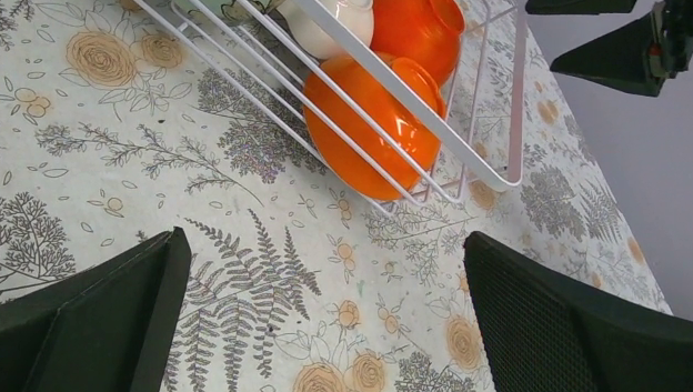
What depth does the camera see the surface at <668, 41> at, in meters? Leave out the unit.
0.336
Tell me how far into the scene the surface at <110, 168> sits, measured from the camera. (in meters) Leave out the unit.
0.252
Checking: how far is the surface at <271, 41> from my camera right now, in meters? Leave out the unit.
0.377
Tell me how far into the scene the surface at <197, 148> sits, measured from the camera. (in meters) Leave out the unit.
0.294
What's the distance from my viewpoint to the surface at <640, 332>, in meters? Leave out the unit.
0.070
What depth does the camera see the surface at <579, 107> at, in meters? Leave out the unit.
0.829
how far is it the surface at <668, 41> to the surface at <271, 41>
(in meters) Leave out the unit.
0.290
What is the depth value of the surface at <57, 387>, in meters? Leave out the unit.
0.079
